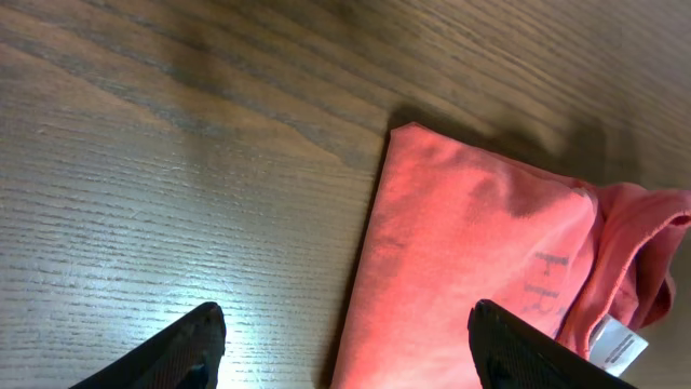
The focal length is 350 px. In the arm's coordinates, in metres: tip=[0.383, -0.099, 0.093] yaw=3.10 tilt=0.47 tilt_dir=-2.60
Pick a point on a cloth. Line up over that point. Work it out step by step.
Cloth: at (495, 230)
Spot straight below the gripper: (270, 222)
Gap right in the picture ≈ 0.116 m
Gap up in the picture ≈ -0.006 m
Picture right, in the arm's axes = (cos(yaw), sin(yaw)) = (cos(3.10), sin(3.10)) = (-0.999, 0.042)
Picture up, in the arm's axes = (-sin(yaw), cos(yaw)) = (-0.042, -0.999)
Move = gap right × picture right + gap up × picture up = 0.116 × (-0.999, 0.042) + (-0.006) × (-0.042, -0.999) = (-0.116, 0.011) m
Goal = tip + move = (0.383, -0.099) + (-0.116, 0.011) = (0.267, -0.088) m
Distance to move = √((-0.116)² + 0.011²) = 0.117 m
Lined up before moving (within 0.02 m)? 0.117 ≥ 0.02, so no
